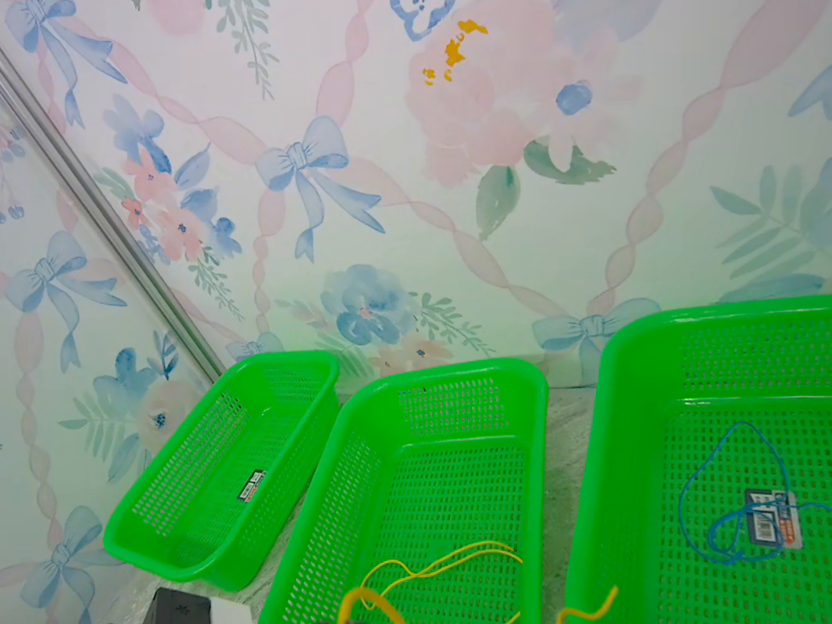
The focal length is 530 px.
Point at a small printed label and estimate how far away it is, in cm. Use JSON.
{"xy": [775, 528], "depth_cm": 46.1}
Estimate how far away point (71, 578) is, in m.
0.82
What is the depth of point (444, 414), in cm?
69.0
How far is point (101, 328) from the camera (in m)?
0.88
